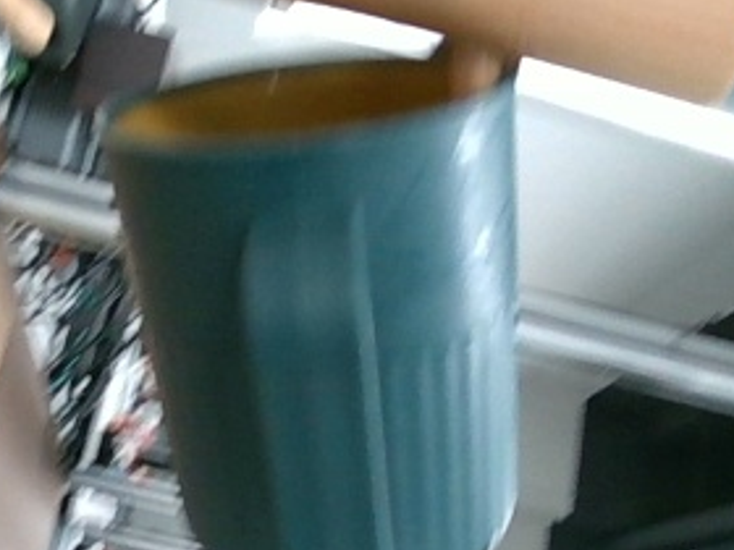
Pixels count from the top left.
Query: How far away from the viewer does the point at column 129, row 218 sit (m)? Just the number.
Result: 0.170
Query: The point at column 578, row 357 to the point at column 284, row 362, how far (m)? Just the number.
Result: 0.753
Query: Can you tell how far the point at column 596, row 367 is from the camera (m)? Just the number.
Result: 0.893
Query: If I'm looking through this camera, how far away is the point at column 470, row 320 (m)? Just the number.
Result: 0.177
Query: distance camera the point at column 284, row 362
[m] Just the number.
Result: 0.160
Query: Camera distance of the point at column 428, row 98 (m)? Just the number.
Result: 0.194
